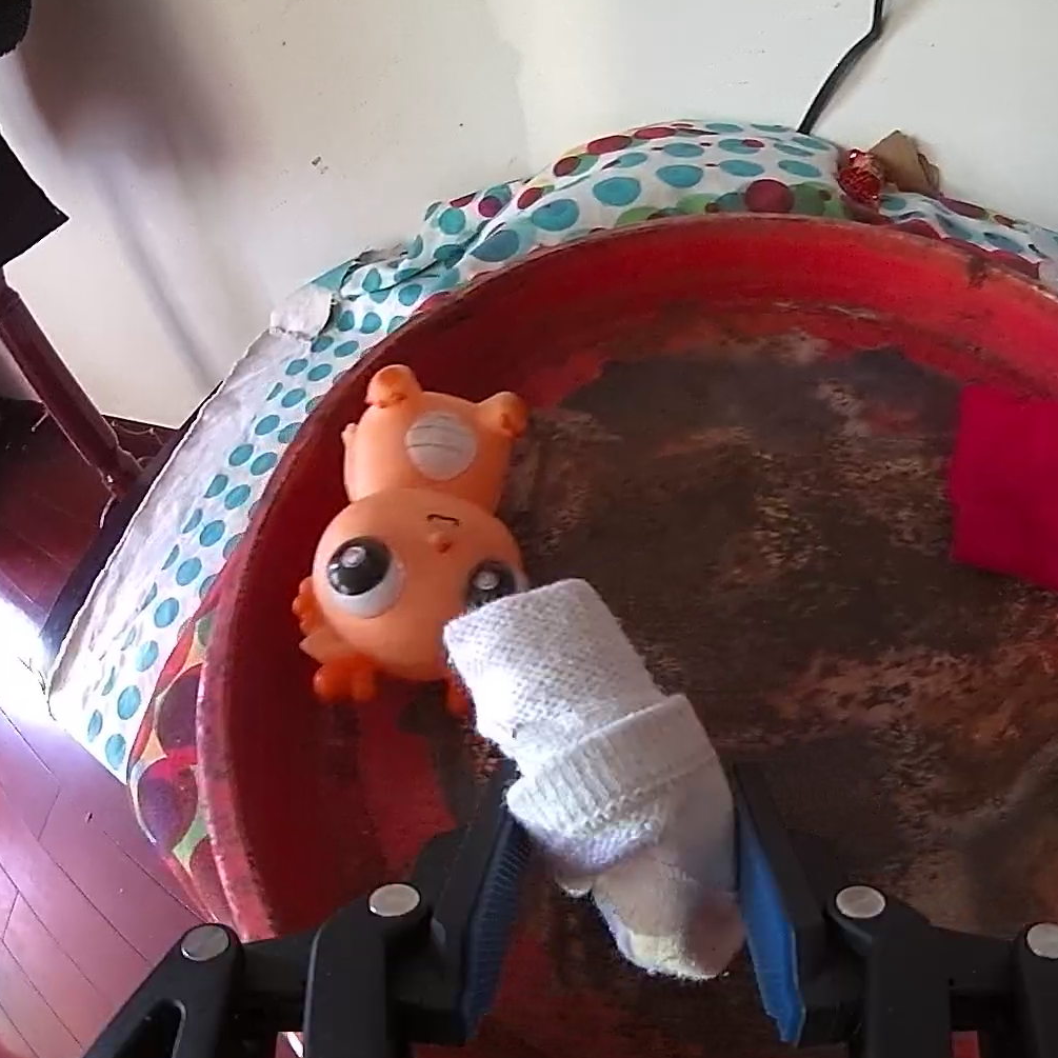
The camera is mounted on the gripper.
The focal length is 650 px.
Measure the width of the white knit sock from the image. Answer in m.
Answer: 0.033
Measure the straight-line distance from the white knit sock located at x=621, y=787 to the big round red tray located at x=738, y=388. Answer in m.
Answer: 0.168
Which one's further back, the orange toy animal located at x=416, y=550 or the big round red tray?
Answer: big round red tray
